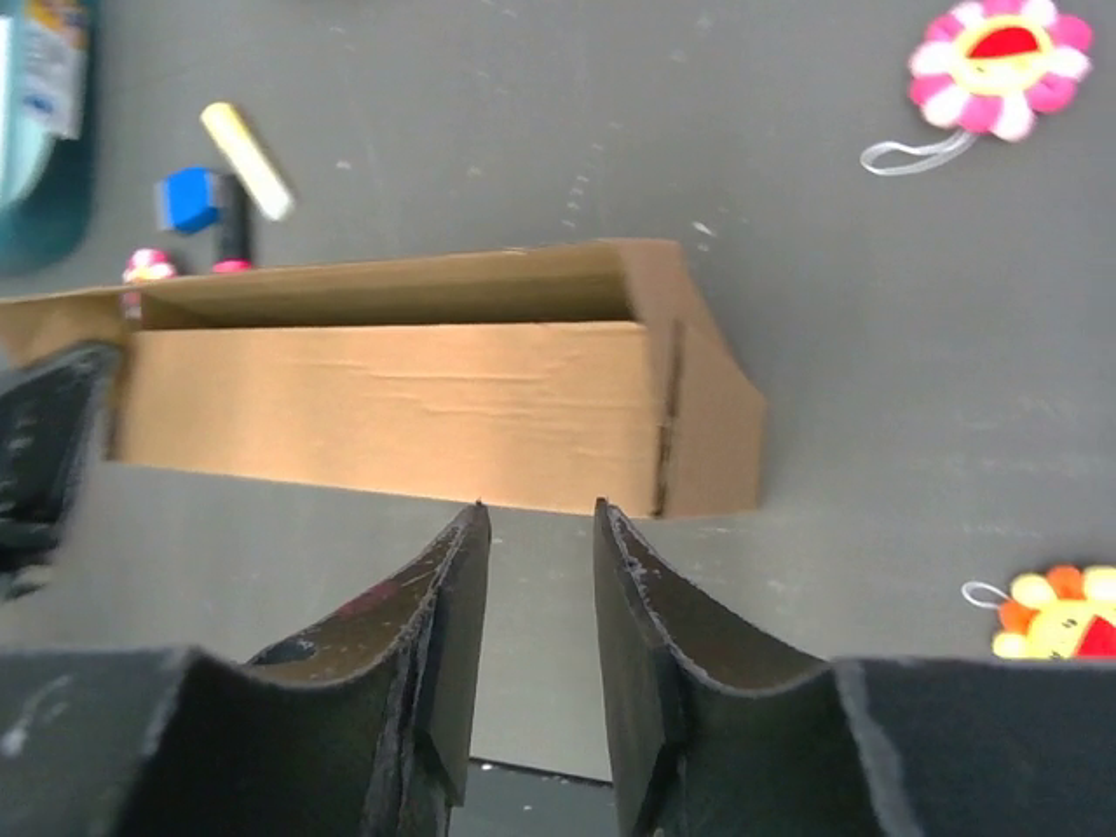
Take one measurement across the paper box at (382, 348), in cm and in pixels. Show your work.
Actual size: about 7.9 cm
Edge pixels: (382, 262), (382, 490)
Apparent size = 490 - 262 = 228 px
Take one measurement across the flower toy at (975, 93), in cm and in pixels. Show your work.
Actual size: about 6.5 cm
Edge pixels: (911, 56), (1031, 127)
Apparent size = sqrt((1031 - 911)^2 + (127 - 56)^2) = 139 px
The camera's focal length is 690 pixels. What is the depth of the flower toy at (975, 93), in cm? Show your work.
Depth = focal length * actual size / apparent size = 690 * 6.5 / 139 = 32.3 cm
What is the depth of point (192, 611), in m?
0.53
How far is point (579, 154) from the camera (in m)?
0.42
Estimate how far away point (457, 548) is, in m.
0.11
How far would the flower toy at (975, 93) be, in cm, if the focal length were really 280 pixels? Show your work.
Depth = focal length * actual size / apparent size = 280 * 6.5 / 139 = 13.1 cm
